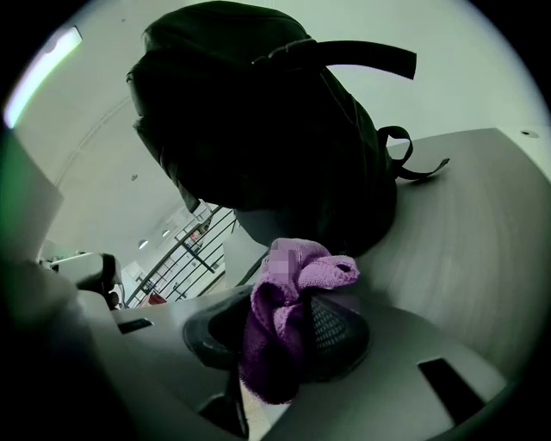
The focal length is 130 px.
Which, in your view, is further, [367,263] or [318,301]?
[367,263]

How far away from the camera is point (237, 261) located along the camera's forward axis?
1.595 ft

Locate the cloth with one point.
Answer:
(297, 267)

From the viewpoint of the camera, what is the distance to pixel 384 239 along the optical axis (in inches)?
6.78

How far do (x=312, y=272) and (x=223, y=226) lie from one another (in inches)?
129.83

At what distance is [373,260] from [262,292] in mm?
171

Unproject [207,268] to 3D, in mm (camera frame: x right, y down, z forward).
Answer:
(-1598, 1046, 2653)

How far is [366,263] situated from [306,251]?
0.13 meters

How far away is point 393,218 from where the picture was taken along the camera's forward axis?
0.18 m

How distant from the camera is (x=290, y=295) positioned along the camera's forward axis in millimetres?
80

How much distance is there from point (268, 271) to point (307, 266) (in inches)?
1.19

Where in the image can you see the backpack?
[259, 130]

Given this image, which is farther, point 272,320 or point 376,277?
point 376,277

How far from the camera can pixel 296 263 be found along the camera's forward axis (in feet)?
0.32

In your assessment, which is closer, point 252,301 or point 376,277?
point 252,301

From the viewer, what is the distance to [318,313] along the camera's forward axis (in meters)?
0.07

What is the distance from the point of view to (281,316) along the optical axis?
76mm

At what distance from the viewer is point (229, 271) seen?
18.34 inches

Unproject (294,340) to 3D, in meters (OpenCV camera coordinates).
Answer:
(0.012, 0.086, 0.075)
